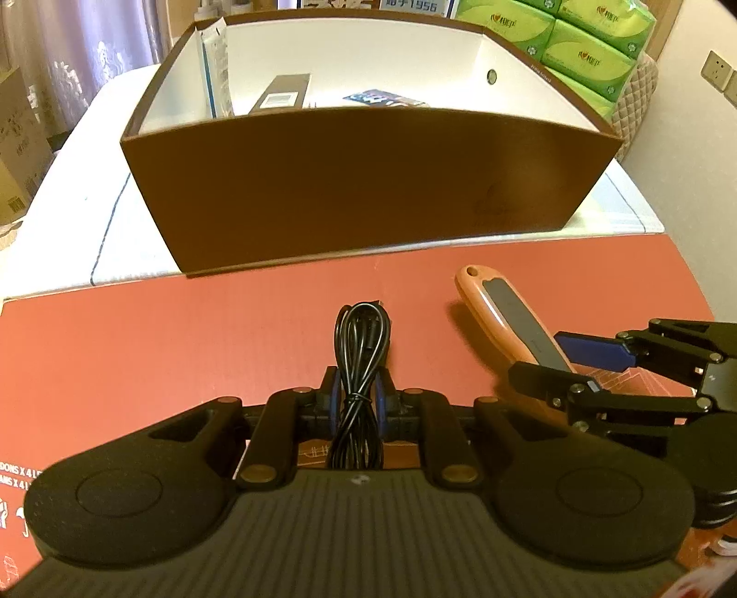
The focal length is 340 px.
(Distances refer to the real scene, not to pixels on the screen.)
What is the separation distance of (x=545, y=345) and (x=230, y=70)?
0.39 meters

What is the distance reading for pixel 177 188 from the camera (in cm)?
15.8

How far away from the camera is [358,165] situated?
17.8cm

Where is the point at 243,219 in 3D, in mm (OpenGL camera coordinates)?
(-69, 44, -193)

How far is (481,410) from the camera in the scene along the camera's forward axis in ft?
0.29

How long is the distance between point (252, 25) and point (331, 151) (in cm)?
24.5

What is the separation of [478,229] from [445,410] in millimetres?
202

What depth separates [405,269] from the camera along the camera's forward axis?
25.0 centimetres

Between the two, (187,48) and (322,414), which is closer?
(322,414)

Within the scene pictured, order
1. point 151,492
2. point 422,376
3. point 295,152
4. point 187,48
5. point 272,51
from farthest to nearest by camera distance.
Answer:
point 272,51, point 187,48, point 422,376, point 295,152, point 151,492

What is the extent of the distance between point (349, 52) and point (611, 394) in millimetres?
392

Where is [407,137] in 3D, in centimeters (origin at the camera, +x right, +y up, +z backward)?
(2.5, 8.2, -16.7)

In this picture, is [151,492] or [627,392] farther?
[627,392]

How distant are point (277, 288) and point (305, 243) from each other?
0.119 ft

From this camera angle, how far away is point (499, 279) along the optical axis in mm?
189

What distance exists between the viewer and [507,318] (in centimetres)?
17.6

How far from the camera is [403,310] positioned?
0.763 ft

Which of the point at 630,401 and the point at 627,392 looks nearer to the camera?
the point at 630,401

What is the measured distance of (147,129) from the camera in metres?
0.15

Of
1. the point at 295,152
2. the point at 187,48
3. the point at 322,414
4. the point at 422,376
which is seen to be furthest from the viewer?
the point at 187,48

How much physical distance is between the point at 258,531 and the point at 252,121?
15.3 cm

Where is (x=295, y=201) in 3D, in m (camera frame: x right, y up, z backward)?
(-0.038, 0.053, -0.192)

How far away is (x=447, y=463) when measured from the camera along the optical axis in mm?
64
